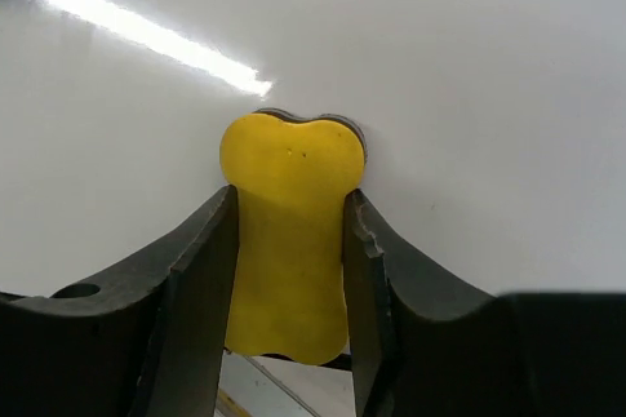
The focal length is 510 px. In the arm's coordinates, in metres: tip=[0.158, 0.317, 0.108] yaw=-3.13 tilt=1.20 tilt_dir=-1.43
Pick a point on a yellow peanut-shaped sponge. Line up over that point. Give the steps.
Yellow peanut-shaped sponge: at (289, 229)
Spot straight below the gripper: (291, 202)
Offset right in the picture ~ 0.002 m
Offset up in the picture ~ -0.009 m
Picture right, in the arm's axes = (cos(yaw), sin(yaw)) = (cos(-3.13), sin(-3.13)) = (-1.000, -0.012)
Picture up, in the arm's axes = (-sin(yaw), cos(yaw)) = (0.012, -1.000)
Move = offset right * picture right + offset up * picture up = 0.002 * (-1.000, -0.012) + (-0.009) * (0.012, -1.000) = (-0.002, 0.009) m
Target = tip + move = (0.158, 0.317) + (-0.002, 0.009) = (0.156, 0.326) m
Length of the move = sqrt((-0.002)**2 + 0.009**2) = 0.009 m
Already lined up (within 0.02 m)? 0.009 < 0.02, so yes
